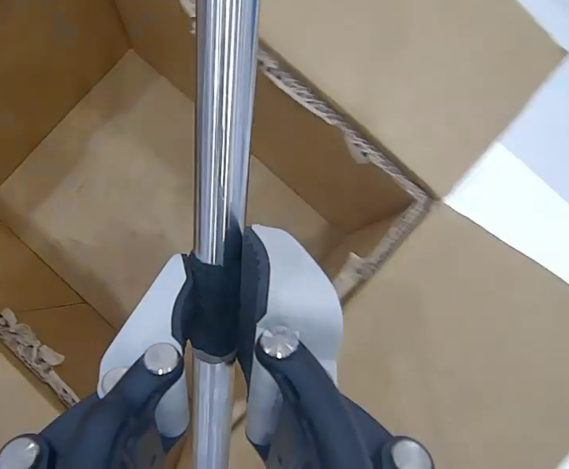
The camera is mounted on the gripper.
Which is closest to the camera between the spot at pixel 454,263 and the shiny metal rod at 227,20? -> The shiny metal rod at 227,20
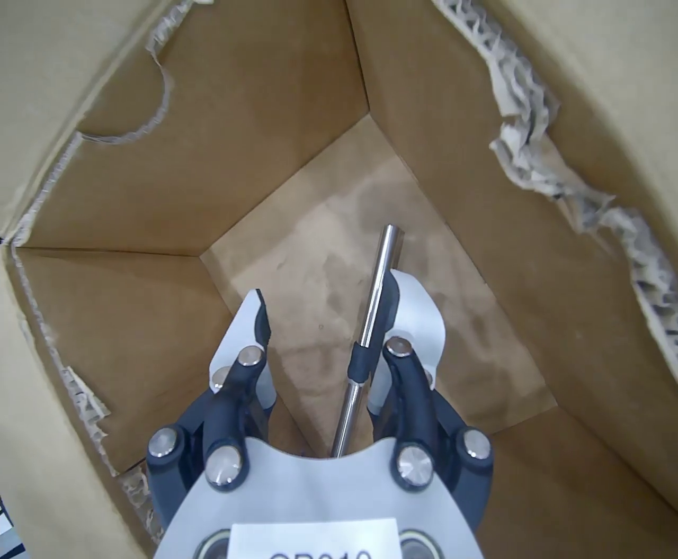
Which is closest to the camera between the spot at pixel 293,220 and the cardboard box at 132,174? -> The cardboard box at 132,174
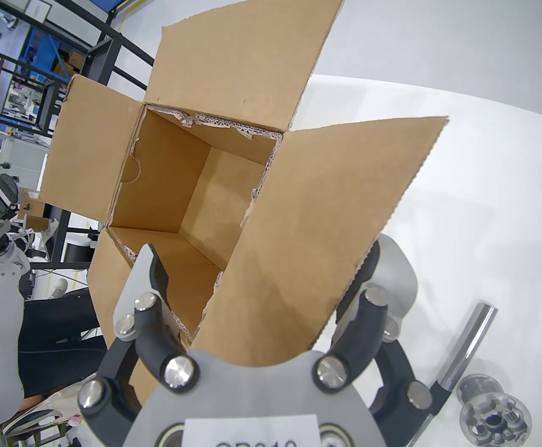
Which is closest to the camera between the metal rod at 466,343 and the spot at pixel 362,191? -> The spot at pixel 362,191
